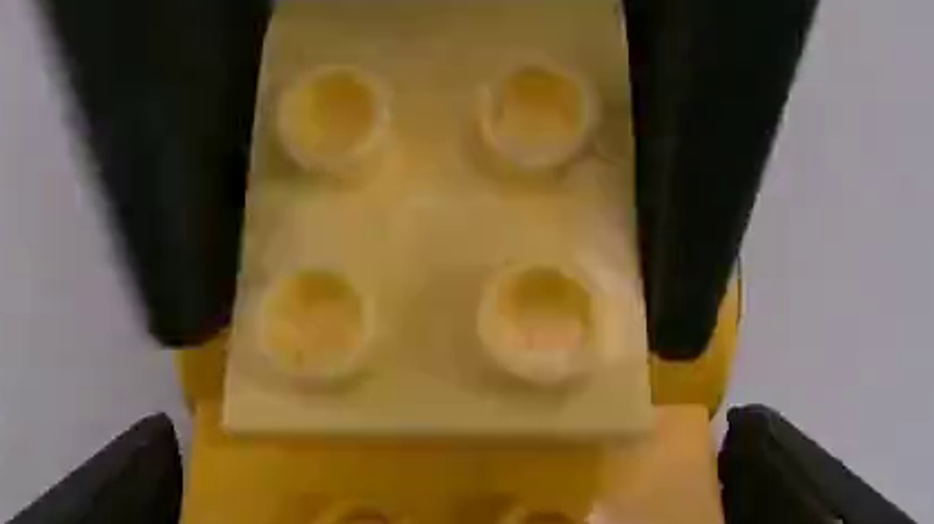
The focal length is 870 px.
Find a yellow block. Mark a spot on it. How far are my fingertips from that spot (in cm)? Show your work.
Where the fingertips would meet: at (456, 460), depth ≈ 9.5 cm
Yellow block: at (440, 270), depth ≈ 7.7 cm
Forward = object depth - fingertip depth = 7.7 - 9.5 = -1.8 cm
Right of the fingertips ≈ -0.1 cm
Down from the fingertips ≈ -2.3 cm
Total distance = sqrt(forward^2 + right^2 + down^2) = sqrt((-1.8)^2 + (-0.1)^2 + (-2.3)^2) = 2.9 cm
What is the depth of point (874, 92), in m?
0.133
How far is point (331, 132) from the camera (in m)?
0.082
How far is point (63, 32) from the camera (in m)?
0.062
